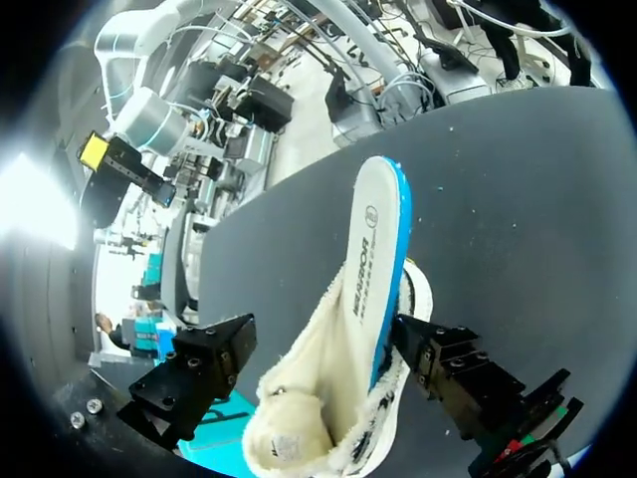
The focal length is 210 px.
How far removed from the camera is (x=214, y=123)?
5.948ft

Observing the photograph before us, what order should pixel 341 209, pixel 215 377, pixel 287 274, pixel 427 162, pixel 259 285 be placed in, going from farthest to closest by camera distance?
pixel 259 285 > pixel 287 274 > pixel 341 209 > pixel 427 162 > pixel 215 377

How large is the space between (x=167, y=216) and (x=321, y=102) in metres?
3.76

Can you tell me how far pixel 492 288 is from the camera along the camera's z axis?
12.0 cm

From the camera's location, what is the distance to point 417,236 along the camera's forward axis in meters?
0.17

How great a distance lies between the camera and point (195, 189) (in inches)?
108.23

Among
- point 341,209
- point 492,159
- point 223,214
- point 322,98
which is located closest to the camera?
point 492,159

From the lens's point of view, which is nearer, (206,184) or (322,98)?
(322,98)

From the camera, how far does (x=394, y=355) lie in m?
0.10

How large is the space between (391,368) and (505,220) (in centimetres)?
13.9

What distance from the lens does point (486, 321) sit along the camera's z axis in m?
0.12

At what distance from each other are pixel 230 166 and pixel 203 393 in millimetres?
2386

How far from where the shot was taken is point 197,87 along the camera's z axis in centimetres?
130.6

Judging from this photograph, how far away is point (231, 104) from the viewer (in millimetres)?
1665

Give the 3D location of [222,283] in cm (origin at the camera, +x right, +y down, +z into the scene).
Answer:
(-22.6, 8.5, 42.2)

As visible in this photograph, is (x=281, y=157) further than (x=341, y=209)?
Yes

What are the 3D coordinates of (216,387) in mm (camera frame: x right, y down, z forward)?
(-43, 57, 61)

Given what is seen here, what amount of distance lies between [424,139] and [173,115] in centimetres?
46.3

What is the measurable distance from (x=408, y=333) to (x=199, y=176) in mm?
4098

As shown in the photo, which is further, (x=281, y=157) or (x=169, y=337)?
(x=281, y=157)

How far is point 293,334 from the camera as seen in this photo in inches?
9.81

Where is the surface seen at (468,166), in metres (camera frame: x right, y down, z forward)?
(0.127, -0.069, 0.145)

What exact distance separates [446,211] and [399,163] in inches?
2.81
